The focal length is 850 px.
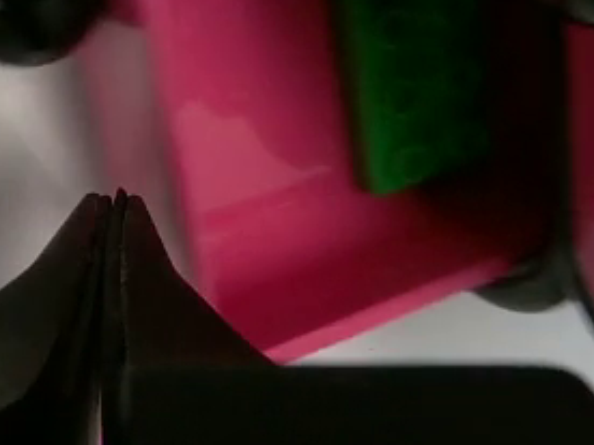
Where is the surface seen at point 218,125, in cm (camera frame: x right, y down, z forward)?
(-1.7, -2.1, 18.5)

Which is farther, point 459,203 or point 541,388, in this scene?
point 459,203

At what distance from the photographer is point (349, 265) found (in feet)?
0.646

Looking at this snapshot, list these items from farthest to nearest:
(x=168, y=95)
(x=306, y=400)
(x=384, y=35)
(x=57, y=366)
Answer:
(x=384, y=35) → (x=168, y=95) → (x=57, y=366) → (x=306, y=400)

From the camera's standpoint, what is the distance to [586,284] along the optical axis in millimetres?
168

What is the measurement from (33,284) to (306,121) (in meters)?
0.105

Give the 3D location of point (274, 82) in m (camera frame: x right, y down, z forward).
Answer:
(-0.005, -0.031, 0.186)

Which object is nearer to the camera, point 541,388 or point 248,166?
point 541,388

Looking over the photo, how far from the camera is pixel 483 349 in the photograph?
0.277 metres

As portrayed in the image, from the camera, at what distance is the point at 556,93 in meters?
0.153

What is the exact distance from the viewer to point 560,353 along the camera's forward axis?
0.298 meters

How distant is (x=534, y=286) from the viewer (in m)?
0.197

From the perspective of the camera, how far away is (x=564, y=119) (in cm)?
15.4

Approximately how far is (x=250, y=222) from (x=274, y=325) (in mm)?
27

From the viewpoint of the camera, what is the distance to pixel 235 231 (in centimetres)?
19.5

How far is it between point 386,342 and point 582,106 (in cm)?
12.1

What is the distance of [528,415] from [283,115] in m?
0.158

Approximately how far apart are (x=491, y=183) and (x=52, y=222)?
0.103 m

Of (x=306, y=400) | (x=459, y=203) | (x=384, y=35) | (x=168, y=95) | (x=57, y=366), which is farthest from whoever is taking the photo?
(x=459, y=203)

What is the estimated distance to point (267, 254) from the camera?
197mm

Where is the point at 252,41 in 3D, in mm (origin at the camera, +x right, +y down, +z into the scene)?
(-10, -39, 181)

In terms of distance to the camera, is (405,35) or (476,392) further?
(405,35)

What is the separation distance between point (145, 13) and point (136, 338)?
0.062 m
